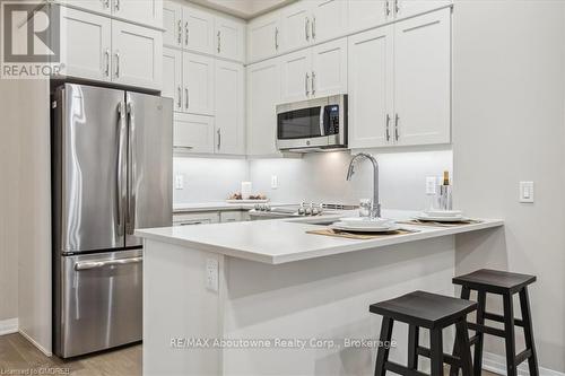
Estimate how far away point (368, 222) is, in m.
1.986
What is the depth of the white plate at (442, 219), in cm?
252.1
